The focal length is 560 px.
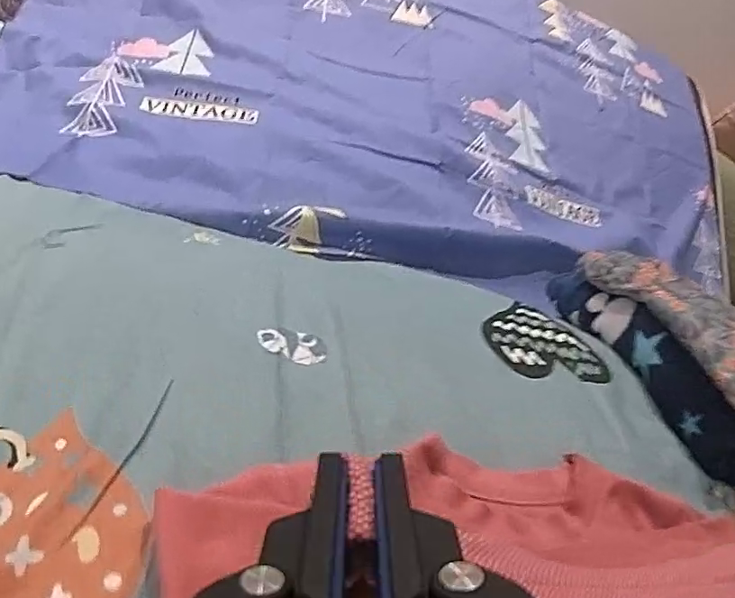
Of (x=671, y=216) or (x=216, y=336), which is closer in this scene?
(x=216, y=336)

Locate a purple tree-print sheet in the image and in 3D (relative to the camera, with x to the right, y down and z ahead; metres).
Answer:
(338,61), at (-0.047, -0.393, 0.863)

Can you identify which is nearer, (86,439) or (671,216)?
(86,439)

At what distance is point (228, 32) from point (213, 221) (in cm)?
44.7

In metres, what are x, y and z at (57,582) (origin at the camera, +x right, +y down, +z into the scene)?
(-0.136, 0.122, 0.192)

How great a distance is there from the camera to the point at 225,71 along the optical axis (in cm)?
78.6

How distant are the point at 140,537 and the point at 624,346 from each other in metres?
0.488

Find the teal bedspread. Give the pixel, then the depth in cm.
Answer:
(113, 323), 34.3 cm

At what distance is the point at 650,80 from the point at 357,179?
2.909ft

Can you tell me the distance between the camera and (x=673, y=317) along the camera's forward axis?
474mm

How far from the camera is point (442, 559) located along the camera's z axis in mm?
85

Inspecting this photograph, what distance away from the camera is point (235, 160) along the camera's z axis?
66.3cm

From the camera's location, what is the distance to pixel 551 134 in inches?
38.08

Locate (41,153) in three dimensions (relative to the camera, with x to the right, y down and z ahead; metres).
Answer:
(-0.390, -0.180, 0.572)

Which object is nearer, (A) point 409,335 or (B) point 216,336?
(B) point 216,336

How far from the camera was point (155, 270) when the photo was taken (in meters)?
0.398

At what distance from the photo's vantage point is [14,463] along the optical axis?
24.5 centimetres

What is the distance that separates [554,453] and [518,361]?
0.098 metres

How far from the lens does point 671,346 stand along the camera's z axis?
18.64 inches
